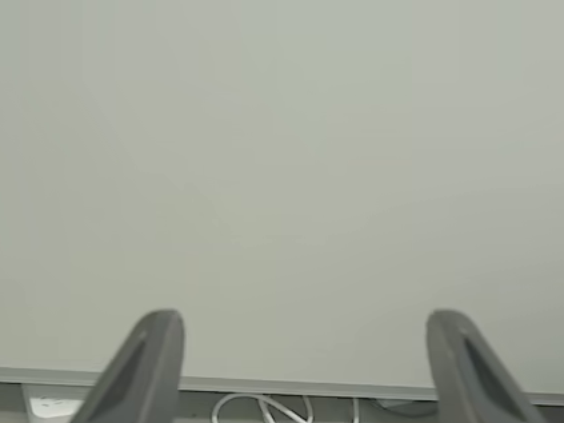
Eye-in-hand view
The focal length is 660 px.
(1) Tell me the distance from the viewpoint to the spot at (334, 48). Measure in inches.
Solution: 25.5 inches
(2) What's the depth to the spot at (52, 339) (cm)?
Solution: 74.3 centimeters
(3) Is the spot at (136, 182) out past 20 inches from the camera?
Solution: yes
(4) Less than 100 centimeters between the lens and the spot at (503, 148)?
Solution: yes
